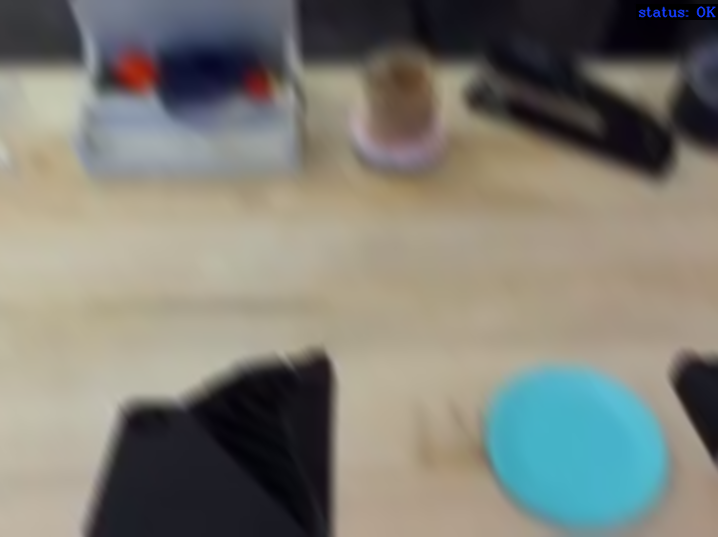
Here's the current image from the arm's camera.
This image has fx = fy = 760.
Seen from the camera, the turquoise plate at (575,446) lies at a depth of 50cm.
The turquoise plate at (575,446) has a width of 12cm.
